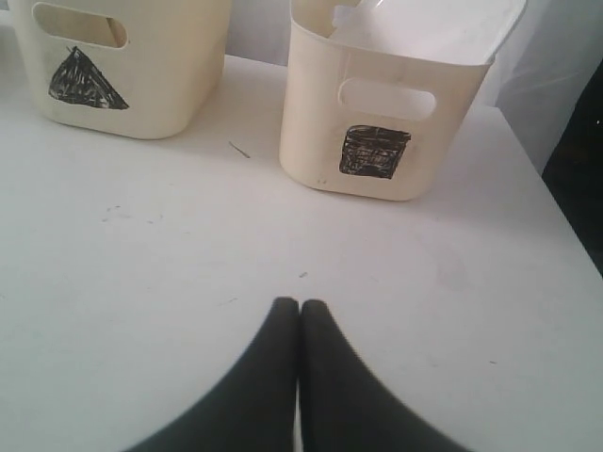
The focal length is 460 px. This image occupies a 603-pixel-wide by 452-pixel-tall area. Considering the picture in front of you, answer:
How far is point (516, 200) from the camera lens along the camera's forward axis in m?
0.506

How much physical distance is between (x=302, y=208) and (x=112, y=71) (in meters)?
0.219

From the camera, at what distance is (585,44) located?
2.332 ft

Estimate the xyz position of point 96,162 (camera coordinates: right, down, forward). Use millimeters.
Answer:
(-197, -40, 452)

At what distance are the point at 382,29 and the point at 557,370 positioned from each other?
381 mm

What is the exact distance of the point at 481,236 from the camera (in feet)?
1.451

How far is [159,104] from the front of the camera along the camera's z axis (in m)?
0.470

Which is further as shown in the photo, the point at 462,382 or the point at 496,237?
the point at 496,237

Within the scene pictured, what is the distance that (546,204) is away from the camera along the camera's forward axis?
0.506 meters

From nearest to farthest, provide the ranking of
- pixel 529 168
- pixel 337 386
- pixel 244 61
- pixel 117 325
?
pixel 337 386 → pixel 117 325 → pixel 529 168 → pixel 244 61

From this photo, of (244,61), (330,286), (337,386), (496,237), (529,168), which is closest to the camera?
(337,386)

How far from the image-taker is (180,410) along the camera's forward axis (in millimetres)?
267

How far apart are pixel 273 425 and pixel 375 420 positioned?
0.013m

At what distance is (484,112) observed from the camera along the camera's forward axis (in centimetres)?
69.9

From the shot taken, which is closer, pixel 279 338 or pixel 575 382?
pixel 279 338

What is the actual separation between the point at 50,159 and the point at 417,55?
0.383m

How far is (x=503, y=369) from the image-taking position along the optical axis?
1.053ft

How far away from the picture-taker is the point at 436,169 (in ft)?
1.446

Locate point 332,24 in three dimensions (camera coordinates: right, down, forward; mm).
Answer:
(38, -215, 558)

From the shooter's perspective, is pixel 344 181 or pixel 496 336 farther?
pixel 344 181

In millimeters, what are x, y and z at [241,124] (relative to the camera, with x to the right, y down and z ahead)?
(-71, -96, 559)

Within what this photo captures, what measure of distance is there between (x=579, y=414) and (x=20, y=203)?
44.2cm

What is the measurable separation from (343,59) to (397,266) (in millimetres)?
173
